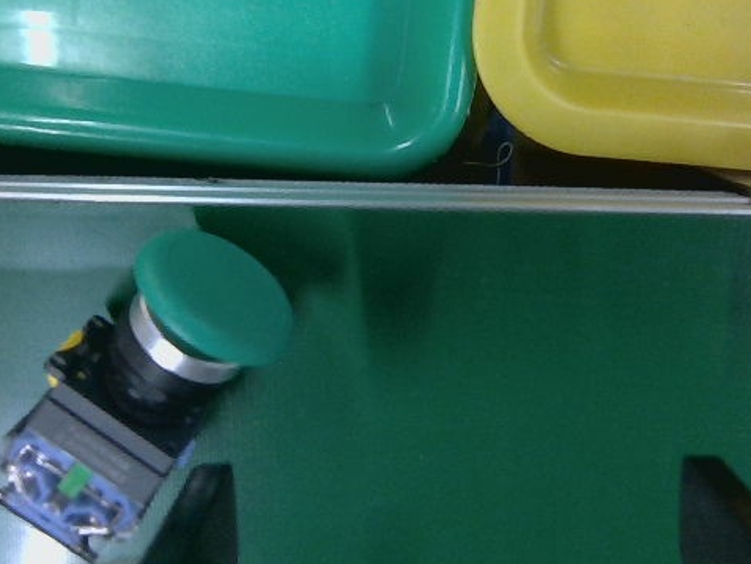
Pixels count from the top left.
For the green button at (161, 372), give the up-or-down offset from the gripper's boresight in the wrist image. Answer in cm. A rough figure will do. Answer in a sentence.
Offset is 2 cm up.
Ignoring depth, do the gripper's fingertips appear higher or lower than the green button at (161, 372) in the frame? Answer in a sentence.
In the frame, the gripper's fingertips appear lower than the green button at (161, 372).
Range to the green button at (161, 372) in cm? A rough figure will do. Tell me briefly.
Depth: 16 cm.
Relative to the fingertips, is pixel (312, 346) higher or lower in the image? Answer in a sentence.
Pixel (312, 346) is higher in the image.
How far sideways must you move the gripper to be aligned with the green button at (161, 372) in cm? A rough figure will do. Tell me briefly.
Maybe 6 cm to the left.
